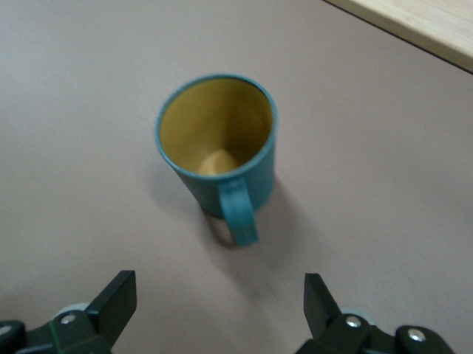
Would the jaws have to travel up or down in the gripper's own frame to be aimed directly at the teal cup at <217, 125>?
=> up
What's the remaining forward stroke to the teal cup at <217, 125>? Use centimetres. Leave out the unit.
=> 9.4
